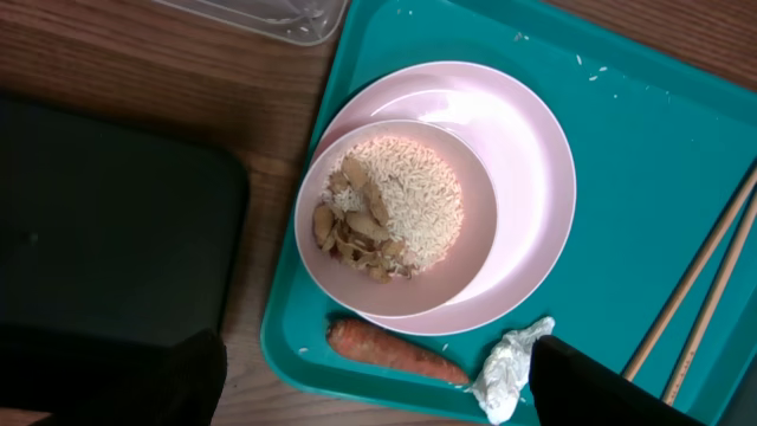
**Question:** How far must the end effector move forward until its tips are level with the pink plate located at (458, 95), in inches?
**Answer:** Around 7.6in.

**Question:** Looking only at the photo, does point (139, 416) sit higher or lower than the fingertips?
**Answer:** Lower.

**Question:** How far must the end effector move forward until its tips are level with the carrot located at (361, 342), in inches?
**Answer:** Around 5.1in.

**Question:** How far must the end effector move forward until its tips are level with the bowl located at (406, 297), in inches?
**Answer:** Around 5.2in.

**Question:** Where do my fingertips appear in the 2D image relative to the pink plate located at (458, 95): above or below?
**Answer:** Below.

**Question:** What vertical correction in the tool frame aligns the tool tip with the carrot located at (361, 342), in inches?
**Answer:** 4.9in down.

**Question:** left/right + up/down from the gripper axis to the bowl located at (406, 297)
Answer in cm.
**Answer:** 1.8cm right, then 8.7cm down.

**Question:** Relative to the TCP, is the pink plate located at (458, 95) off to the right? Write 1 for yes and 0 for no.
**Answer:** 1

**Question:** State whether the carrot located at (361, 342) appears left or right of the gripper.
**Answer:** Left.

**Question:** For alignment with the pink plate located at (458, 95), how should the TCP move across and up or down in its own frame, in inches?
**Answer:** 2.1in right, then 1.2in up.

